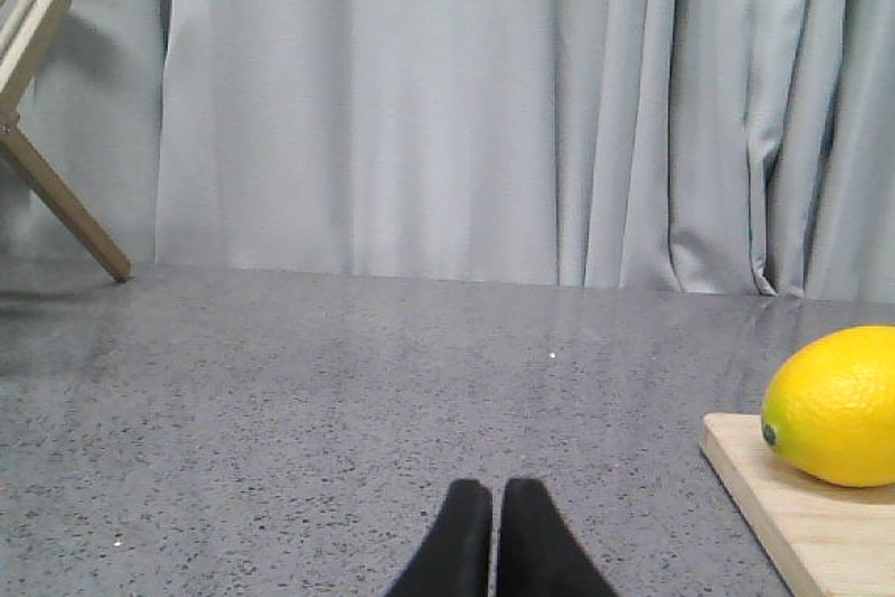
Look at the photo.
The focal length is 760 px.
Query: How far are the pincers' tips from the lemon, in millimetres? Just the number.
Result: 237
